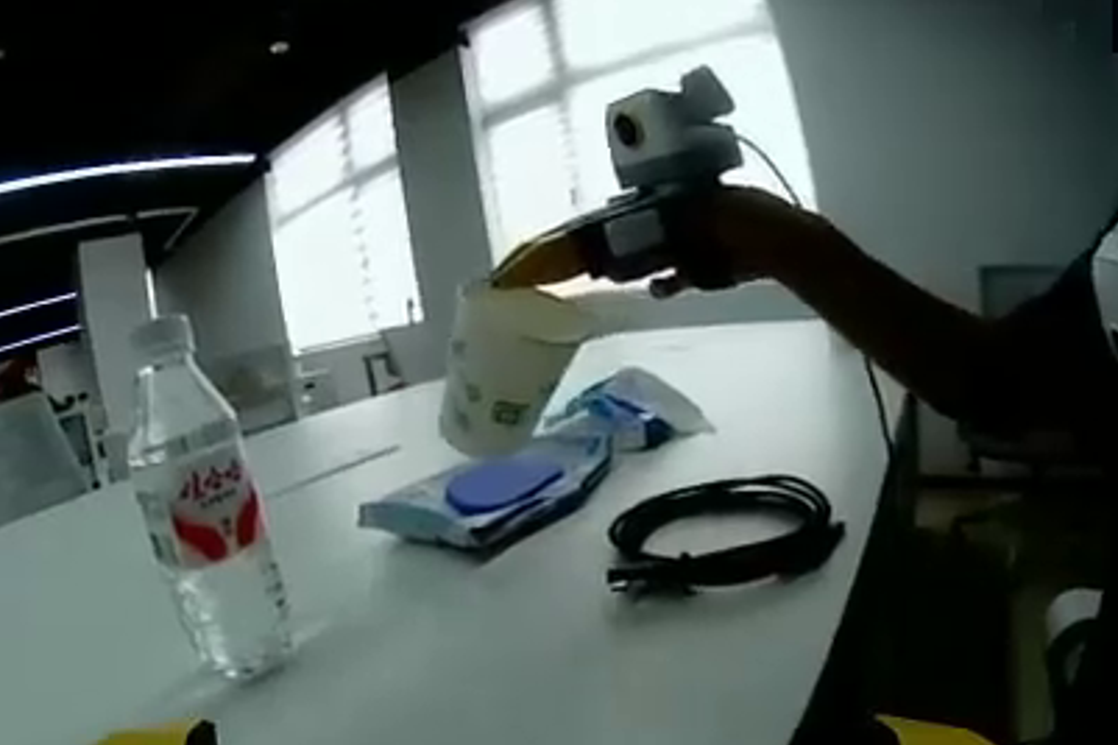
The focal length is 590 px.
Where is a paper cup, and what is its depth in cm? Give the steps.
Location: (514, 344)
Edges: (501, 450), (531, 291)
Size in pixels = sqrt((531 - 501)**2 + (450 - 291)**2) = 162 px
Actual size ~ 8.6 cm
Depth = focal length * actual size / size in pixels = 590 * 8.6 / 162 = 31.3 cm
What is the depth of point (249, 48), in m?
2.69
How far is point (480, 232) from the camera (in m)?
3.17
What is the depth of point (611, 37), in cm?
242.1
